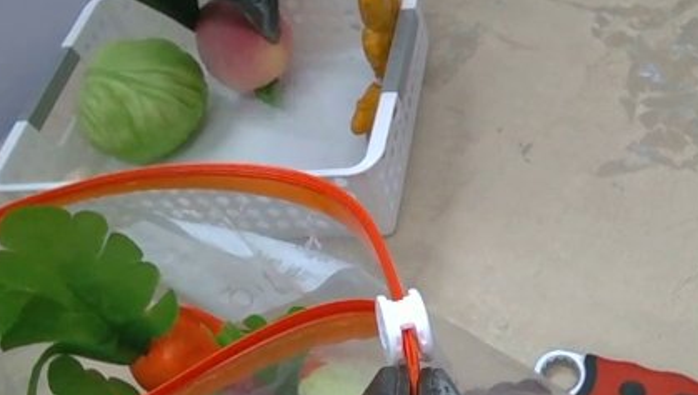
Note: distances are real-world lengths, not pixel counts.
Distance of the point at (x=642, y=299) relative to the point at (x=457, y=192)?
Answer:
14.7 centimeters.
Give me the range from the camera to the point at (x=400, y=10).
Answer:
49.7 centimeters.
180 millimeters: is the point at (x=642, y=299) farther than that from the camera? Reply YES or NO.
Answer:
YES.
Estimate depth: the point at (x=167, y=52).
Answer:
57.7 centimeters.
